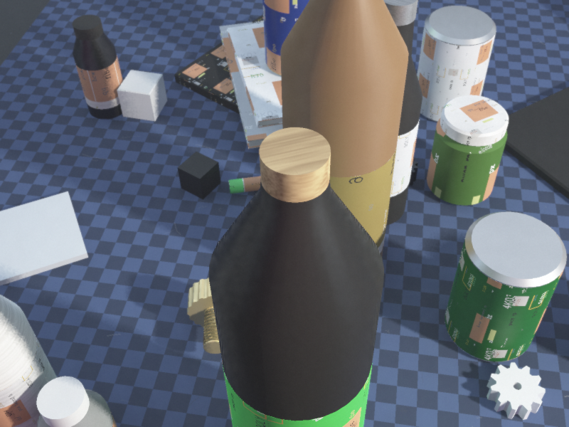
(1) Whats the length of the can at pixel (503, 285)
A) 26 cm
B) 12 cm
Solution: B
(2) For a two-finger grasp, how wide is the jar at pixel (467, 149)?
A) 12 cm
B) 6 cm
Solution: B
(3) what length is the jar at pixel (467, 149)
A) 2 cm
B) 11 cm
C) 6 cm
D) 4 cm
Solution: B
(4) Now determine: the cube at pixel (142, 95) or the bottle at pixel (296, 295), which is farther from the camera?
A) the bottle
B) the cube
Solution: B
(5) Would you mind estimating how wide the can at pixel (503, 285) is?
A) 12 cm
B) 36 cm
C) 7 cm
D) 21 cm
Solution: C
